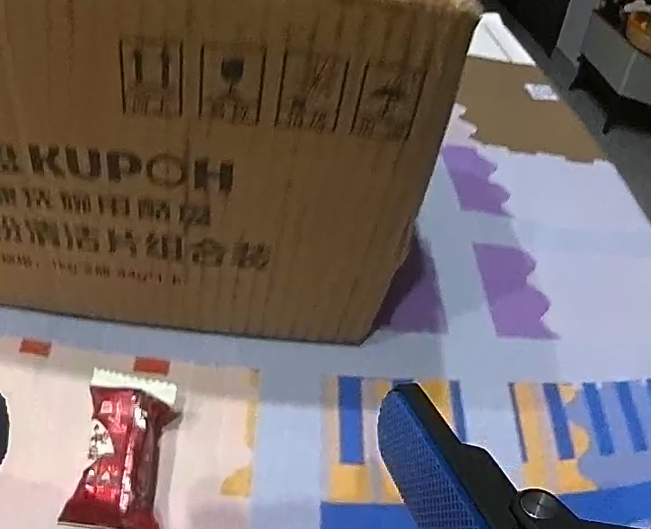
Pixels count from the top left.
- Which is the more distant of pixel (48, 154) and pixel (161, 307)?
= pixel (161, 307)
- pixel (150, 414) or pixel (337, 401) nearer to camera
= pixel (150, 414)
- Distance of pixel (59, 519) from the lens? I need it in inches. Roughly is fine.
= 6
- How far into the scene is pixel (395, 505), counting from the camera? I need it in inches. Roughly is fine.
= 8
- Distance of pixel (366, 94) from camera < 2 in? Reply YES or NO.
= NO
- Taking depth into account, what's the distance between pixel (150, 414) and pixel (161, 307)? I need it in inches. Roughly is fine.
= 2
